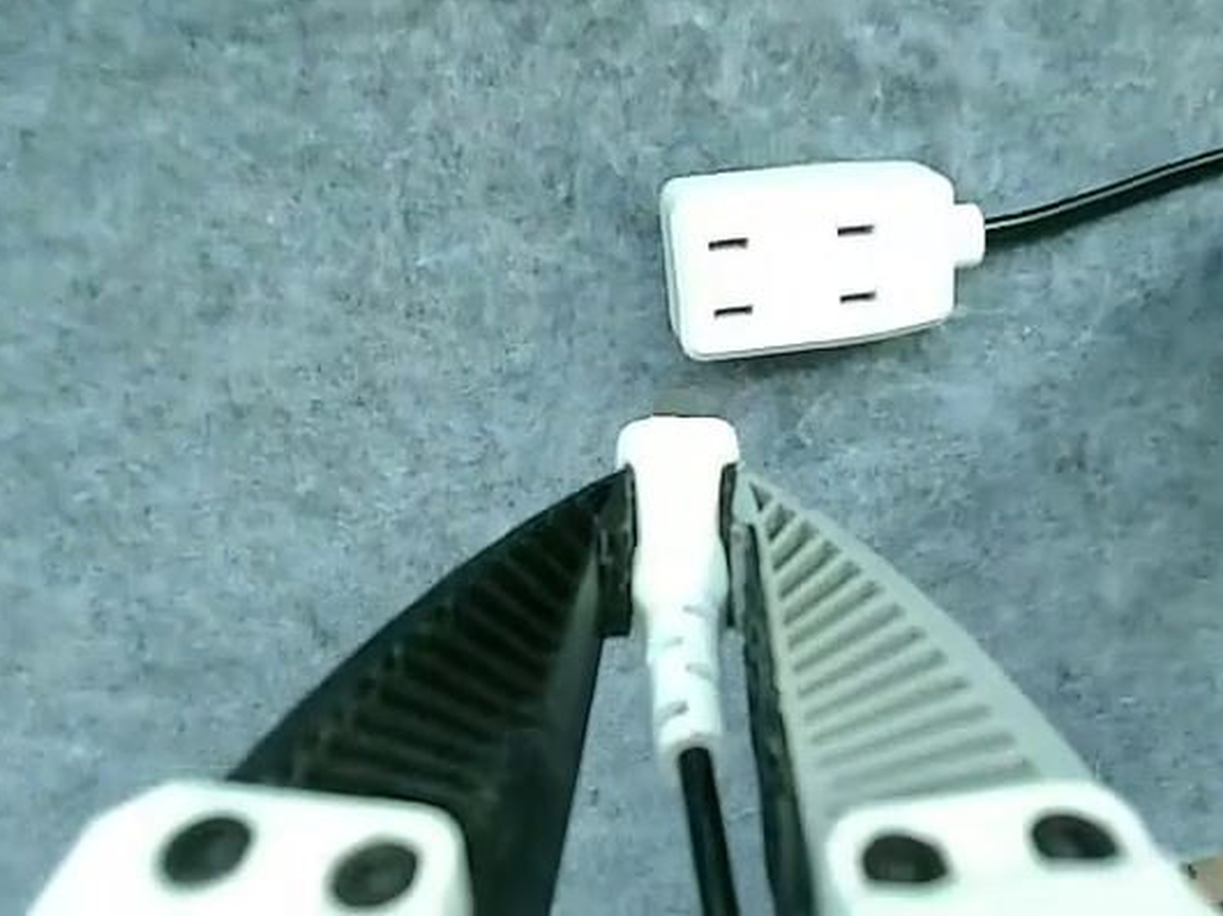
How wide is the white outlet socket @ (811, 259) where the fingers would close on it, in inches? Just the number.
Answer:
1.3
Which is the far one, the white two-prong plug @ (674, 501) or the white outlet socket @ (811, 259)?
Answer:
white outlet socket
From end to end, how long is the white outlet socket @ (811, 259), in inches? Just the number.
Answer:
2.4
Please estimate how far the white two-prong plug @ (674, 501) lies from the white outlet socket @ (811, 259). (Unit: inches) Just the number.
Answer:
2.4
